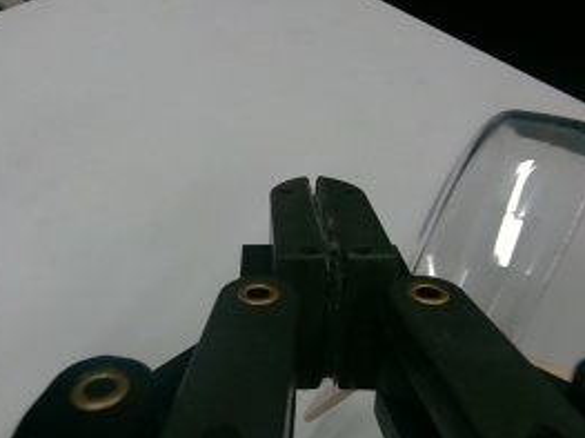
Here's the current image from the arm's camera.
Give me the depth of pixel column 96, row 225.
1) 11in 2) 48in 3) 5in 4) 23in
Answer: 1
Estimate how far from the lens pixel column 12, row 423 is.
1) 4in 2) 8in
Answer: 2
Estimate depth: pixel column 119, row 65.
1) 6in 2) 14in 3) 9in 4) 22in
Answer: 2
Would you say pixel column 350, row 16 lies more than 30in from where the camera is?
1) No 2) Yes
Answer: 1
